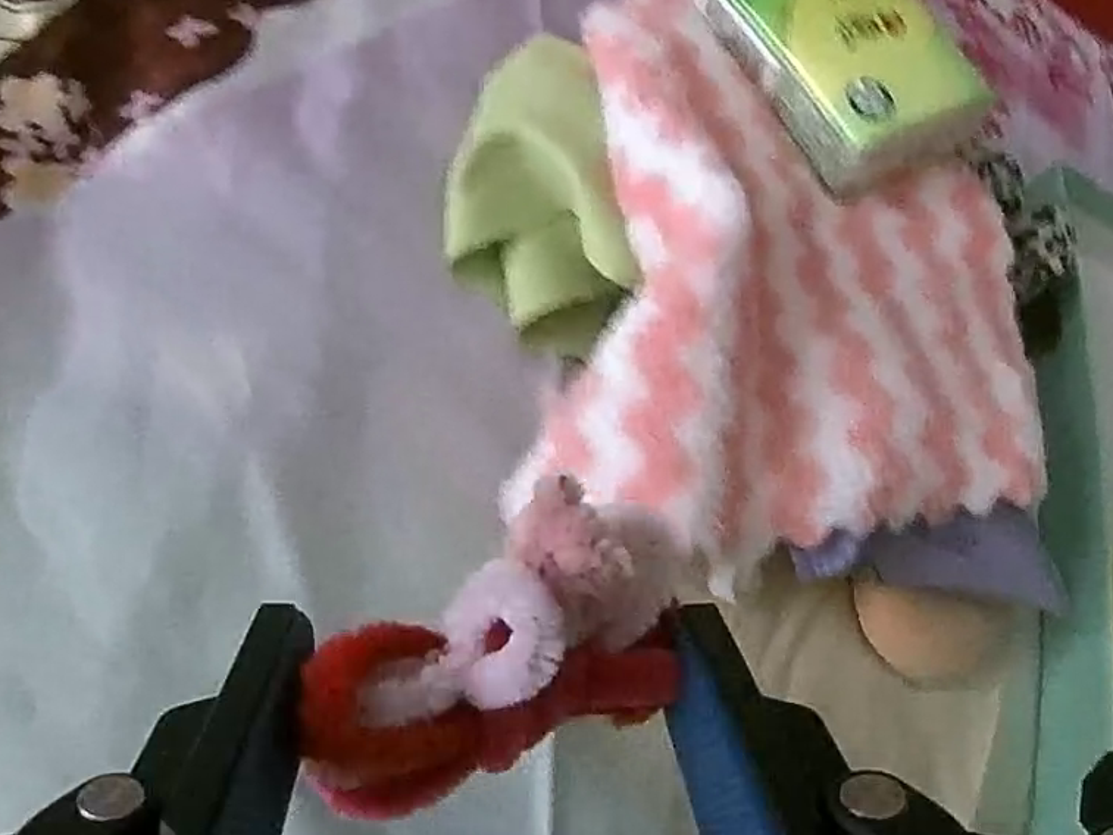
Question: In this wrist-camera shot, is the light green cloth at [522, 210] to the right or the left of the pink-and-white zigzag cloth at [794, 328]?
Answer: left

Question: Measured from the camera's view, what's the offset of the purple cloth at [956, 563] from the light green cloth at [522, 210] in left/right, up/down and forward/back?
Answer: right 90 mm; down 74 mm; back 22 mm

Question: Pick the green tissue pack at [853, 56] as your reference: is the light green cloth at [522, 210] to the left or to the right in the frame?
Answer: left

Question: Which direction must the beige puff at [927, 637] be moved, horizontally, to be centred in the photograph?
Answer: left

